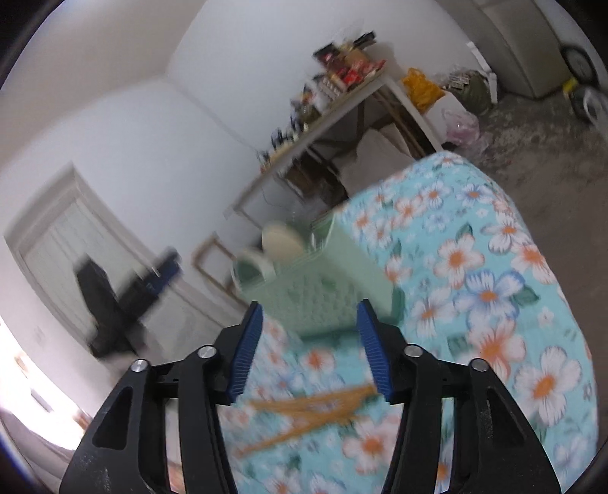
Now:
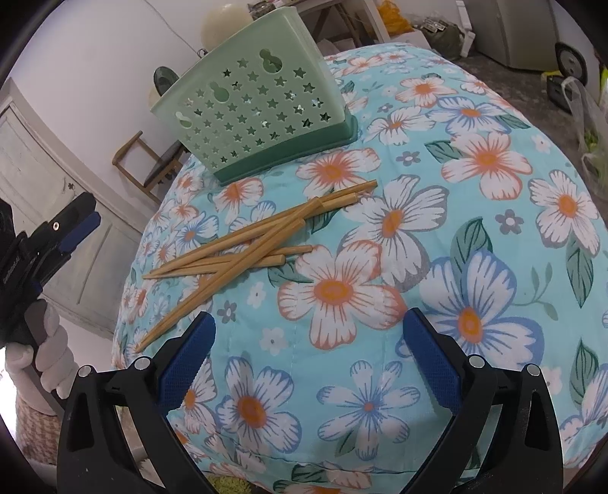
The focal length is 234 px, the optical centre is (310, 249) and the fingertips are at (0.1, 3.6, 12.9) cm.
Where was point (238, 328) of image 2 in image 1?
[318, 456]
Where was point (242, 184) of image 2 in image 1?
[320, 355]
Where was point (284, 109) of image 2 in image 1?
[343, 307]
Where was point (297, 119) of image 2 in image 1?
[353, 313]
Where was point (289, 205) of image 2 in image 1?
[353, 382]
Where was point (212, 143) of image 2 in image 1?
[292, 318]
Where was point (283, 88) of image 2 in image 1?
[339, 296]
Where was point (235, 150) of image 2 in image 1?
[310, 323]
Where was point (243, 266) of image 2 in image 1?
[323, 420]
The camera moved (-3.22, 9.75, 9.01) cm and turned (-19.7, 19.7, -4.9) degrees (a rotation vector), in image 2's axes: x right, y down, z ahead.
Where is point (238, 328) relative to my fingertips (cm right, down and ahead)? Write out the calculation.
In image 1: (318, 456)
Lens distortion: too large to triangulate
Depth by eye ≈ 14.1 cm
Right of the camera ≈ -4.7 cm
Down from the camera ≈ 5.1 cm
Offset = (right, down, depth) − fingertips = (-4.7, 5.1, 14.1) − (0.1, 3.6, 12.9) = (-4.8, 1.5, 1.2) cm
Between the fingers? maybe
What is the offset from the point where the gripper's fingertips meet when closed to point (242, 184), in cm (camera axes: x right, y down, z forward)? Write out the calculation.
In image 1: (320, 355)
Lens distortion: too large to triangulate
Depth by eye ≈ 21.5 cm
Right of the camera ≈ -6.6 cm
Down from the camera ≈ -6.3 cm
Offset = (right, down, depth) − fingertips = (-6.6, -6.3, 21.5) − (0.1, 3.6, 12.9) = (-6.7, -9.9, 8.6) cm
Between the fingers? no
